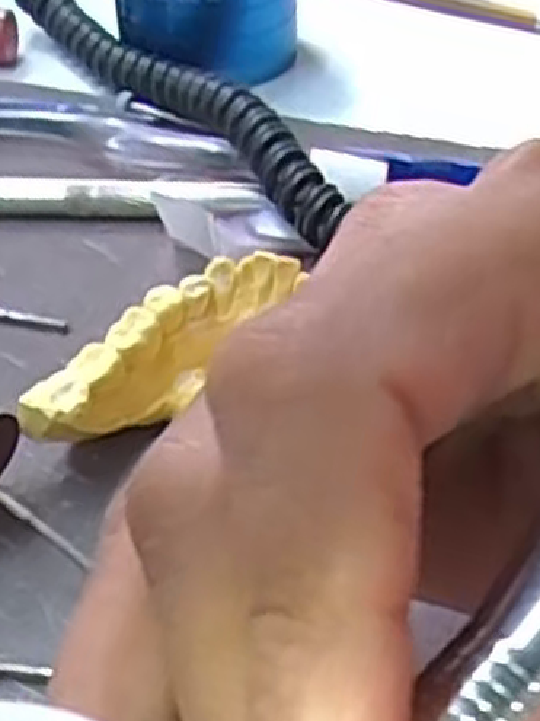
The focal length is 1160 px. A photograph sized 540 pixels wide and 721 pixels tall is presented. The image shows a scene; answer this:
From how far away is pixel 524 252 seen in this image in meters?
0.117

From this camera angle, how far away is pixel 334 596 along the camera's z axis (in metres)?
0.099

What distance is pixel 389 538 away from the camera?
10.1cm

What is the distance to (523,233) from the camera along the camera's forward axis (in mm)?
118

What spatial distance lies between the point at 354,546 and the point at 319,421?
1.1 cm

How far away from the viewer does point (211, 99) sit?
0.310 metres

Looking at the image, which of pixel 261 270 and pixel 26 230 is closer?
pixel 261 270

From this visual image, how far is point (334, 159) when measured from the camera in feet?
0.950

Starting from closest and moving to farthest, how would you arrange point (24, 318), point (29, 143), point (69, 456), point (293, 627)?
point (293, 627) < point (69, 456) < point (24, 318) < point (29, 143)

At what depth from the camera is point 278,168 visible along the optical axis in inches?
11.27

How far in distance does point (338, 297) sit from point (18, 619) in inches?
4.91

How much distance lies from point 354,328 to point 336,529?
0.059 feet

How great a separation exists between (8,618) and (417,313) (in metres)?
0.127

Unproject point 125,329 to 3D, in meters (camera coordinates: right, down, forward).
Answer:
(-0.029, -0.006, 0.235)

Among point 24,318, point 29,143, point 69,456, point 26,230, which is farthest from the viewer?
point 29,143

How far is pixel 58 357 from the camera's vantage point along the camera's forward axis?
26.2 centimetres

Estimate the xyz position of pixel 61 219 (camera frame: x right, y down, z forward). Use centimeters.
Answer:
(-5.5, -3.7, 30.2)

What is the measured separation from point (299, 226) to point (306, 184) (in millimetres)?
12

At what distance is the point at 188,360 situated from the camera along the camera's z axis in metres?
0.241

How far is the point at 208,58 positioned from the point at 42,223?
3.51 inches

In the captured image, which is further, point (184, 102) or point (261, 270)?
point (184, 102)

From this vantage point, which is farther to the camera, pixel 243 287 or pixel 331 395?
pixel 243 287

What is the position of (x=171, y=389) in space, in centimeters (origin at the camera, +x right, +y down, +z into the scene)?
(-2.1, 0.6, 24.0)
